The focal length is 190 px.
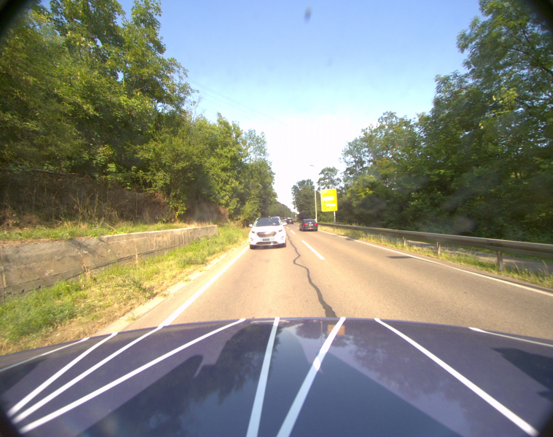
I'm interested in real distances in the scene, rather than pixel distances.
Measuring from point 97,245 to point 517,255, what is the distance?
10653 millimetres

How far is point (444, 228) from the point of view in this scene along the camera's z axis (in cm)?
1101

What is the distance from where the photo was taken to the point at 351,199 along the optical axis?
24.2m

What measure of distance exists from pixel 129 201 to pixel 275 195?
2970cm

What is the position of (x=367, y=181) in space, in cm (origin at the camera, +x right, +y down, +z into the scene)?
(950, -407, 2045)

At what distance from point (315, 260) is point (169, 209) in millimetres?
9649

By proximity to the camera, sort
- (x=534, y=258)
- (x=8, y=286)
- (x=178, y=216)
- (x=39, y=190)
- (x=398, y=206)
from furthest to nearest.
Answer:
(x=398, y=206) → (x=178, y=216) → (x=39, y=190) → (x=534, y=258) → (x=8, y=286)

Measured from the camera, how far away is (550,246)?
649 cm

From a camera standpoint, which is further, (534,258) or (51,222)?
(51,222)

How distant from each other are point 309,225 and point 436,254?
1191cm

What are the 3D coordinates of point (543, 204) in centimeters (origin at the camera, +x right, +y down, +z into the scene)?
(970, -60, 707)

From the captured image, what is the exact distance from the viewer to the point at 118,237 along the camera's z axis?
20.5 ft

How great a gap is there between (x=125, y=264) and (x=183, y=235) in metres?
3.71

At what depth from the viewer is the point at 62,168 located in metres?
8.82

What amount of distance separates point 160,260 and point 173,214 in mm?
5771

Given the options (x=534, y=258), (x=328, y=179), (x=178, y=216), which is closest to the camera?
(x=534, y=258)

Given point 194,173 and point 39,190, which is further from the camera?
point 194,173

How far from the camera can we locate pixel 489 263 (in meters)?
6.61

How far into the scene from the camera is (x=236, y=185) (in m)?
23.3

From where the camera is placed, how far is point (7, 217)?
5166mm

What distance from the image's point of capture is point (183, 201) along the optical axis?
12.1 metres

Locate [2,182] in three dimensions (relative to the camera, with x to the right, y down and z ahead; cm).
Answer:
(-689, -96, 487)

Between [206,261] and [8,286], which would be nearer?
[8,286]
